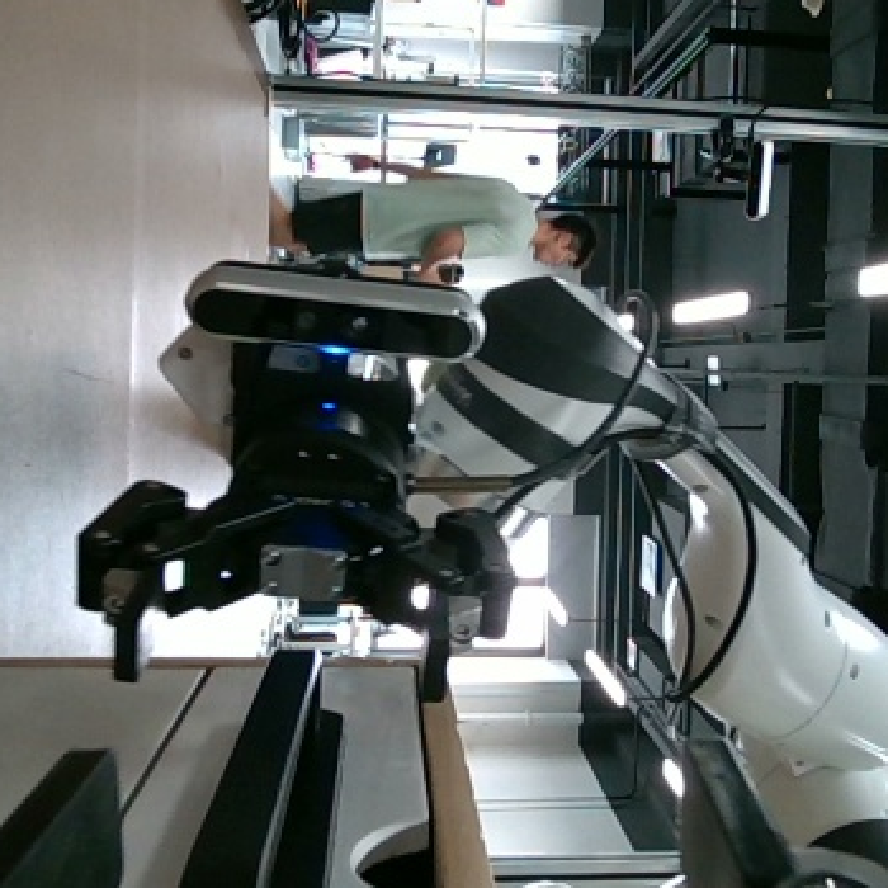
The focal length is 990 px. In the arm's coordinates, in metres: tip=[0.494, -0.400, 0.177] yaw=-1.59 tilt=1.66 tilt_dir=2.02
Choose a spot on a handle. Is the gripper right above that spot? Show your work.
Handle: pixel (254, 843)
Spot straight below the gripper: left of the image
Offset right in the image ≈ -0.022 m (measured in the arm's xy plane; from this camera angle, the point appears right of the landing spot)
Offset up in the image ≈ 0.013 m
Image right, in the arm's axes = (cos(yaw), sin(yaw)) = (cos(-1.59), sin(-1.59)) = (-0.019, -1.000)
Image up, in the arm's axes = (-sin(yaw), cos(yaw)) = (1.000, -0.019)
Move = offset right × image right + offset up × image up = -0.022 × (-0.019, -1.000) + 0.013 × (1.000, -0.019) = (0.013, 0.022) m
Goal = tip + move = (0.494, -0.400) + (0.013, 0.022) = (0.507, -0.378) m
Distance to move = √(0.013² + 0.022²) = 0.026 m
Lined up (within 0.02 m)? 0.026 ≥ 0.02, so no
